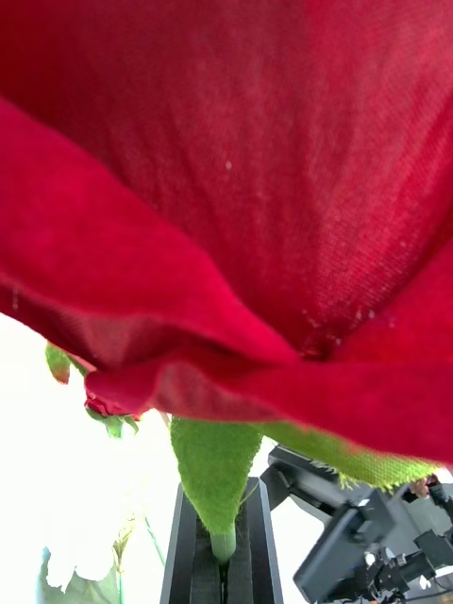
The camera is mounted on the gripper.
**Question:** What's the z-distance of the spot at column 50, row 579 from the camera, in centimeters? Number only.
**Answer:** 32

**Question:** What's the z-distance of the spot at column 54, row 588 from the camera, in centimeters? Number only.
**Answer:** 32

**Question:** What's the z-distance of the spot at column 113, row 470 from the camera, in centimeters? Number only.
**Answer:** 45

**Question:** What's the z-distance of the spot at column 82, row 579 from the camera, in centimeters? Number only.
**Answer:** 35

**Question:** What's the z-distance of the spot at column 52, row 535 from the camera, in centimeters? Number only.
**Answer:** 35

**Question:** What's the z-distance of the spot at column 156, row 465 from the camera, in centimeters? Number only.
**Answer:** 52

